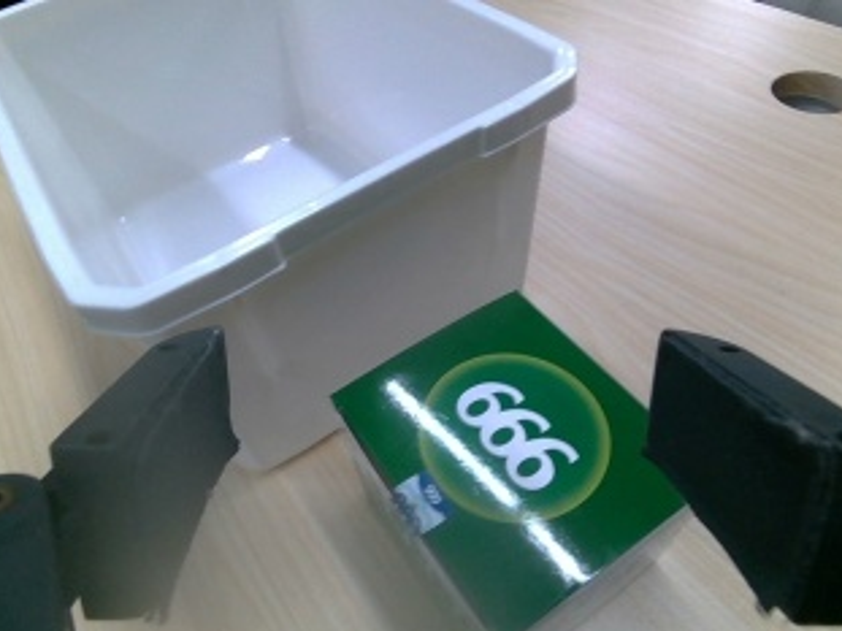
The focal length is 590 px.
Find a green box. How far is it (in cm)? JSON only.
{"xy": [496, 426], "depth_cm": 17.0}
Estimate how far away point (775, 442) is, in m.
0.071
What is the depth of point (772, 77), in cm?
38.0
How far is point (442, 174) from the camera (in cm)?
18.2
